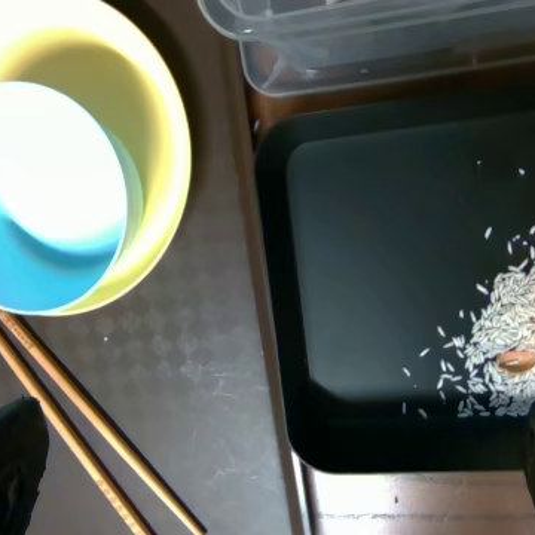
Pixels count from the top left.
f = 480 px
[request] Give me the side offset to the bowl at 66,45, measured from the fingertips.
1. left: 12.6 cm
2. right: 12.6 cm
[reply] 1.
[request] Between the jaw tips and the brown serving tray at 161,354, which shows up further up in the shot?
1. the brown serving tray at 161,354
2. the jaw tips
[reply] 1.
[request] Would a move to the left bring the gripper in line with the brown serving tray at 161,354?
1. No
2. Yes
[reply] 2.
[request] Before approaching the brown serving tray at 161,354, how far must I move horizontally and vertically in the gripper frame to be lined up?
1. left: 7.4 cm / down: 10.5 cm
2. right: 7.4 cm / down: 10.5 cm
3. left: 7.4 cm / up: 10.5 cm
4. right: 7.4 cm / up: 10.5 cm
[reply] 1.
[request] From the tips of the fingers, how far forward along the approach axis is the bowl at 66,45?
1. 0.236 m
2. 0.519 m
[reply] 1.
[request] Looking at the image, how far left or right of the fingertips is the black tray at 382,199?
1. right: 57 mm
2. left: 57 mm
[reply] 1.
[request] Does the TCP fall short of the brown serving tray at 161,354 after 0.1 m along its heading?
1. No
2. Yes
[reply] 2.
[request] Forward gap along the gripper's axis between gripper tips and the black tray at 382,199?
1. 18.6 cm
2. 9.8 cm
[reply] 1.
